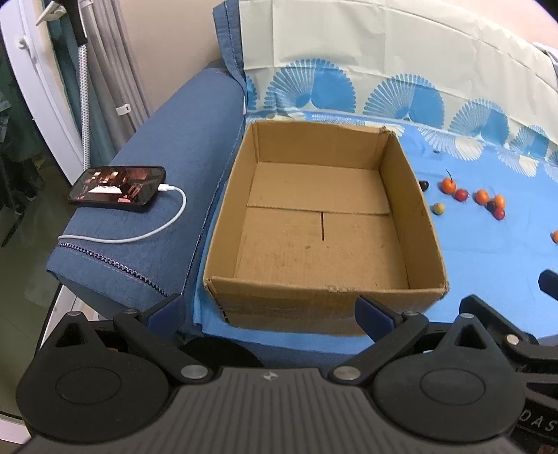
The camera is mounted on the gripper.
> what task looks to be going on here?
Possibly putting the small round items into the open box, but nothing is being held yet so it's not certain.
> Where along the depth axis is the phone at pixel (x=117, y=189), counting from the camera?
30.8 centimetres.
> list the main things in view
cardboard box, phone with white cable, blue padded armrest, patterned cloth, small round fruit-like items, black gripper
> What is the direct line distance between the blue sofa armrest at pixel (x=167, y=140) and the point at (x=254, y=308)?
31.7 centimetres.
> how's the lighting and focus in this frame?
well lit, mostly sharp
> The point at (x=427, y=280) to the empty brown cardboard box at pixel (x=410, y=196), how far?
14.1 centimetres.
